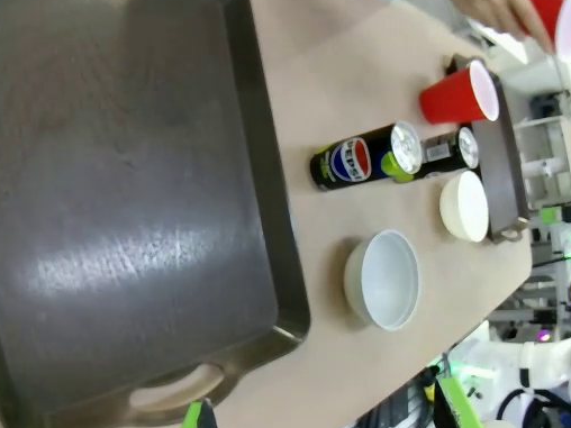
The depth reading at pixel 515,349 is 0.88 meters.
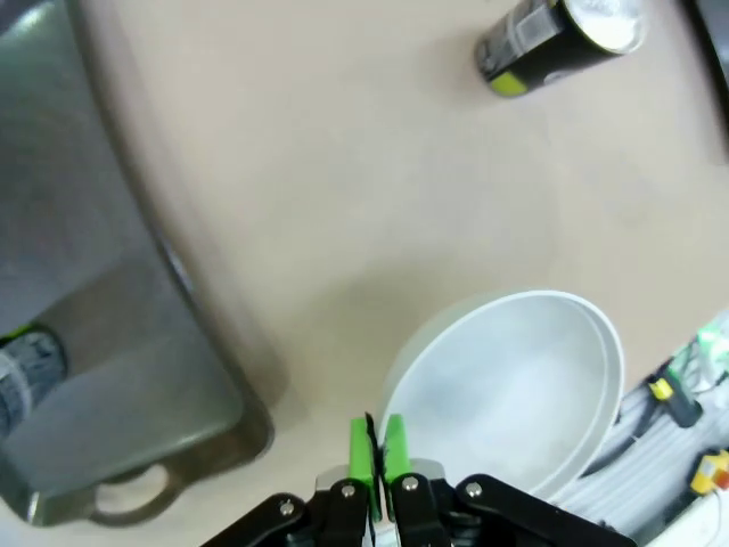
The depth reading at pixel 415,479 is 0.09 meters.
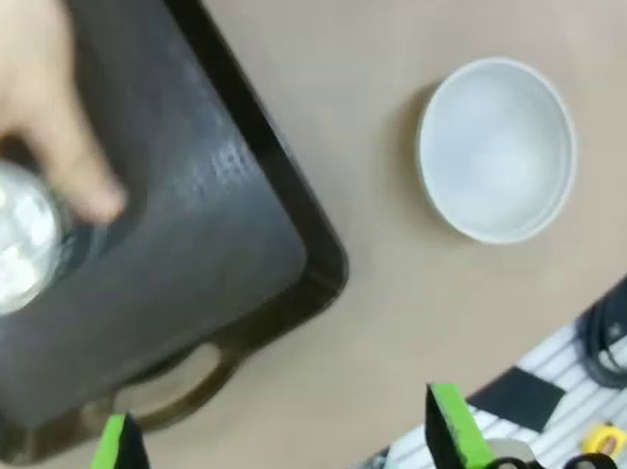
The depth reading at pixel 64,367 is 0.32 meters.
